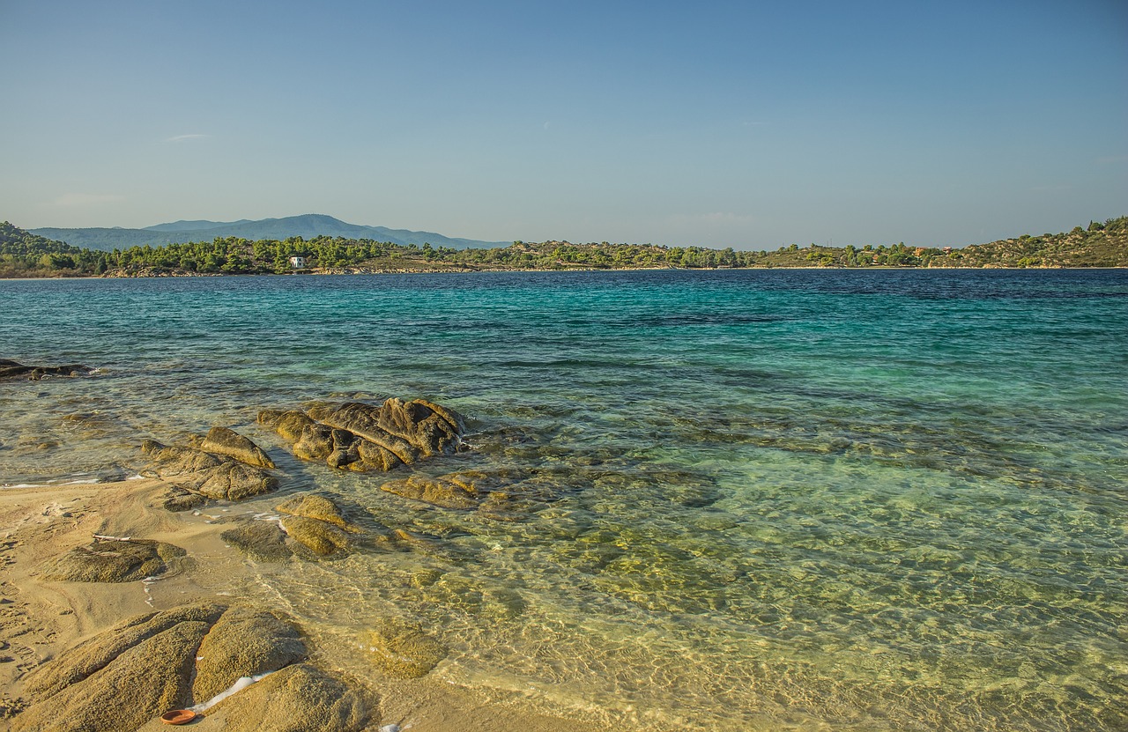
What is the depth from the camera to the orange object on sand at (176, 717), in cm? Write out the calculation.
Opposite edges: (160, 718), (195, 716)
Actual size across the view ≈ 23.4 cm
Apparent size = √((195 − 160)² + (718 − 716)²) = 35 px
Focal length ≈ 620 px
Depth = focal length × actual size ÷ apparent size = 620 × 23.4 ÷ 35 = 414.5 cm
